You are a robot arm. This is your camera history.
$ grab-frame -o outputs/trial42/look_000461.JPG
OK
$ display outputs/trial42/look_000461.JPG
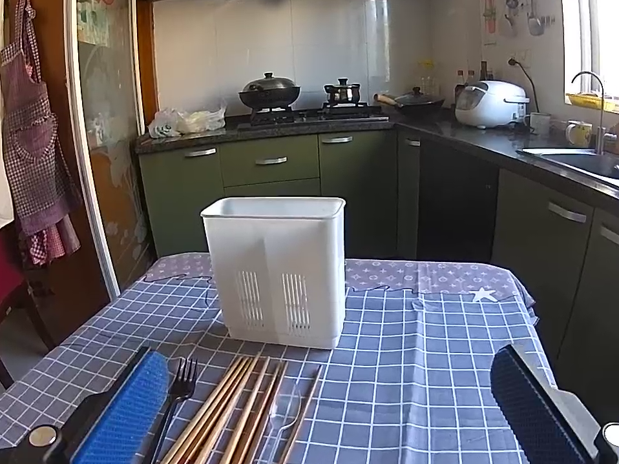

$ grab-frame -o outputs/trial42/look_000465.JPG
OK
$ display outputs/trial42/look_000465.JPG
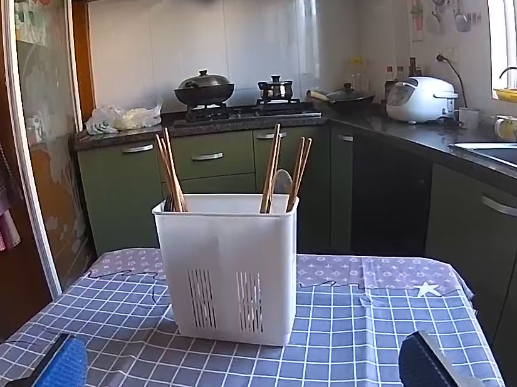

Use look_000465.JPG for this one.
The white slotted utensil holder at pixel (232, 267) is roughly 14 centimeters across.
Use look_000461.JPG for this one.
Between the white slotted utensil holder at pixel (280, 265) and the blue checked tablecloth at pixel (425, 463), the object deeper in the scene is the white slotted utensil holder.
